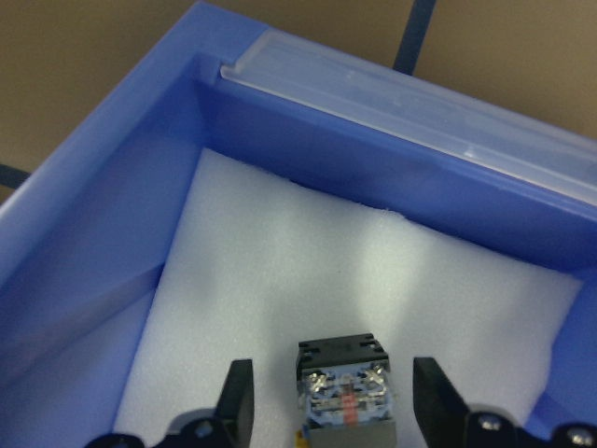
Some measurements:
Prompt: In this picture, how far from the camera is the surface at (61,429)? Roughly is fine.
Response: Roughly 14cm.

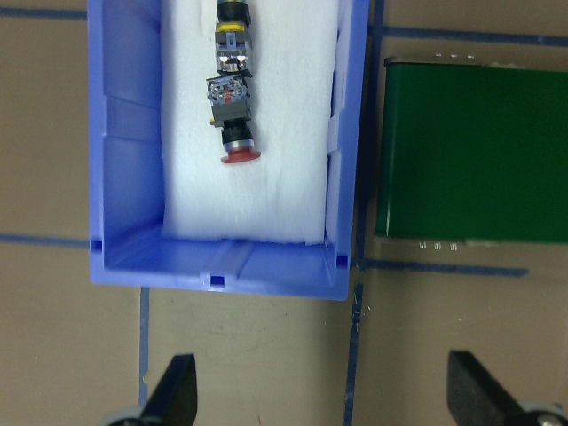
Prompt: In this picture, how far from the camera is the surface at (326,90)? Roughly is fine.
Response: Roughly 39cm.

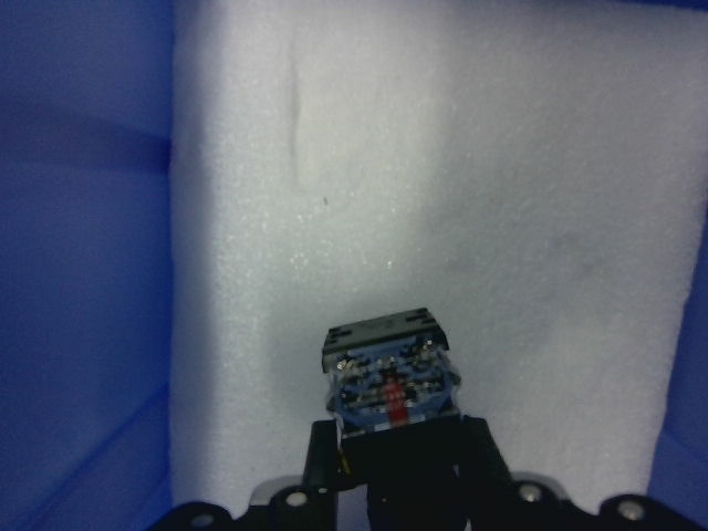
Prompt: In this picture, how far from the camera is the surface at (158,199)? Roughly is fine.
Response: Roughly 16cm.

